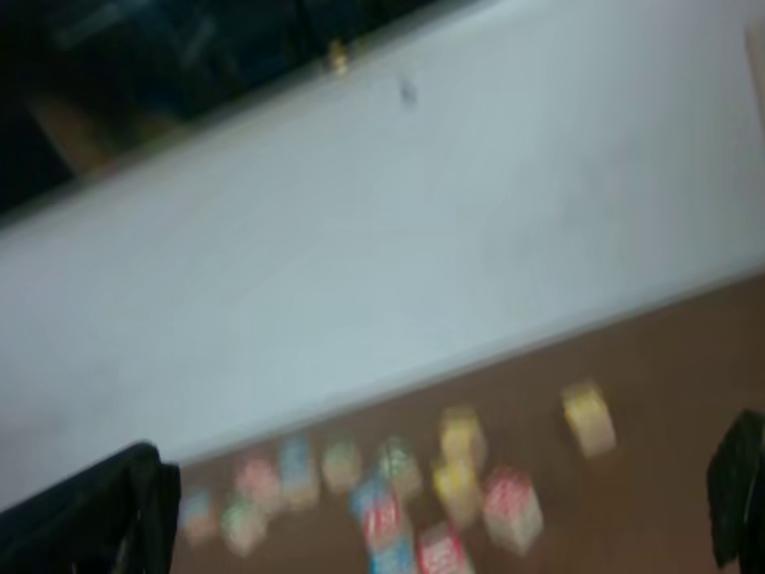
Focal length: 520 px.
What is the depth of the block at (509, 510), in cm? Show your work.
Actual size ≈ 4.0 cm
Endpoints: (485, 518), (537, 503)
Apparent size = √((537 − 485)² + (518 − 503)²) = 54 px
Depth = focal length × actual size / apparent size = 520 × 4.0 / 54 = 38.5 cm
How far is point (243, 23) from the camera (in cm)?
60.0
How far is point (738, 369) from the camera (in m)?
0.451
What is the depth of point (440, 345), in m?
0.660
